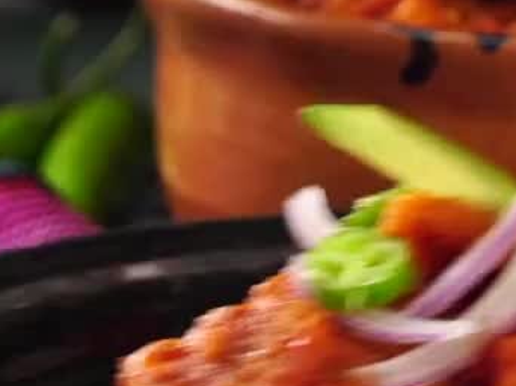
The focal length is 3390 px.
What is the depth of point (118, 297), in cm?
57.9
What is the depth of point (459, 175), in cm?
52.1
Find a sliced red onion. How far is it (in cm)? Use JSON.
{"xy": [495, 302], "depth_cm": 49.8}
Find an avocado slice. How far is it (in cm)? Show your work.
Position in the image: (411, 153)
Opposite edges: (302, 109), (513, 196)
Apparent size = √((513 − 302)² + (196 − 109)²) = 228 px
Real size ≈ 3.6 cm
Depth = focal length × real size / apparent size = 3390 × 3.6 / 228 = 53.5 cm
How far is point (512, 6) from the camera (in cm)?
68.9
